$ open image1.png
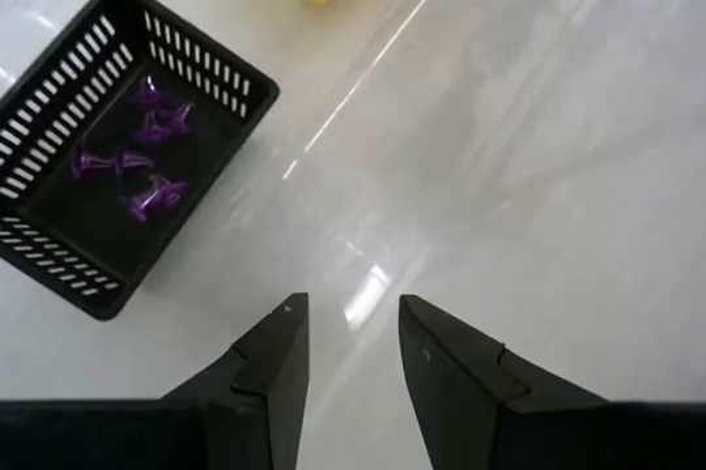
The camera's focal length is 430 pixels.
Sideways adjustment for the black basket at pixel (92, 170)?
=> Left 15.1cm.
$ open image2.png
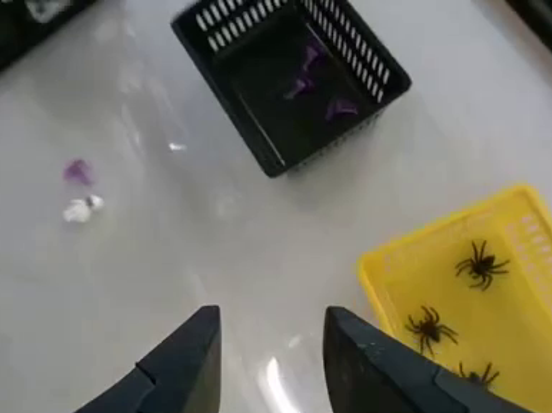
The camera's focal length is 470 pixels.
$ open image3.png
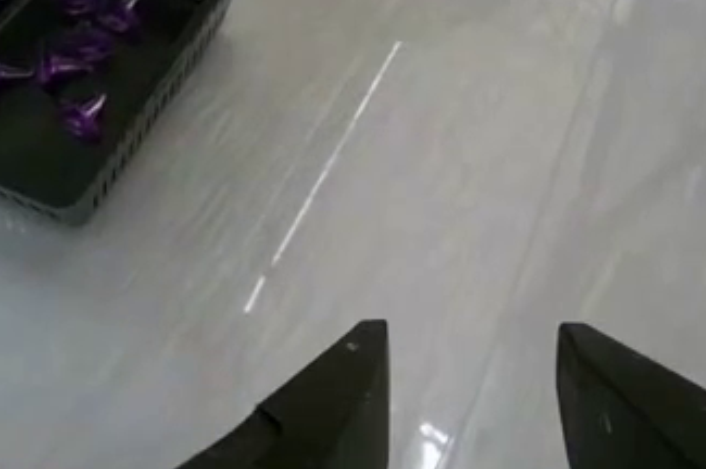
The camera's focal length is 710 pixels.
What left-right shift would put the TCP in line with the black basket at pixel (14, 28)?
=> Left 19.0cm.
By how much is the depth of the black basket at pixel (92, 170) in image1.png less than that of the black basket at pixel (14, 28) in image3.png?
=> 5.1cm.
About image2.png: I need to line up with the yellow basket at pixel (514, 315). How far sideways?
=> Right 17.3cm.
